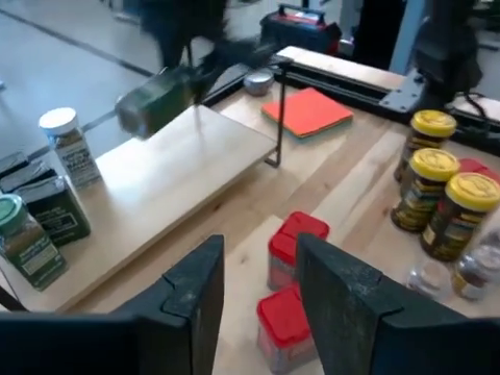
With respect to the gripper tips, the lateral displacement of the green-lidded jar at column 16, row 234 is 212 millimetres left.
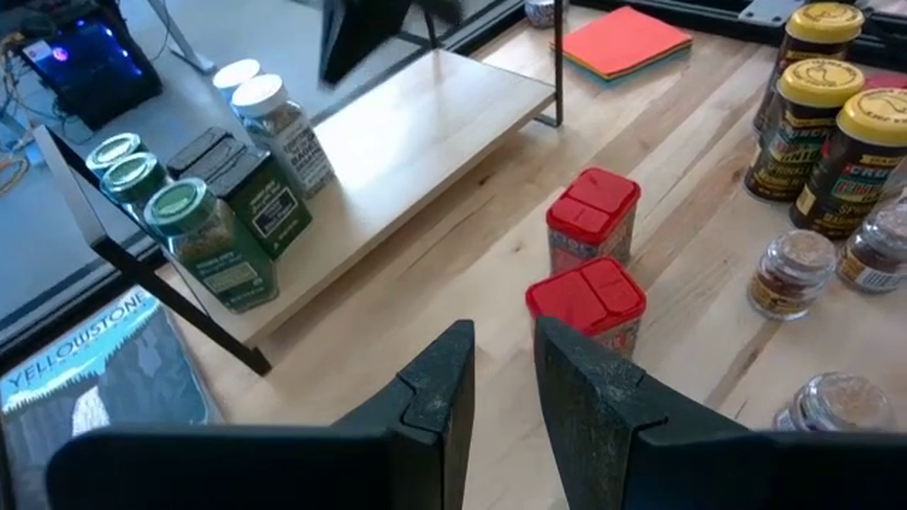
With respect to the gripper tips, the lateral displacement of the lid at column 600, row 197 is 92 millimetres right.
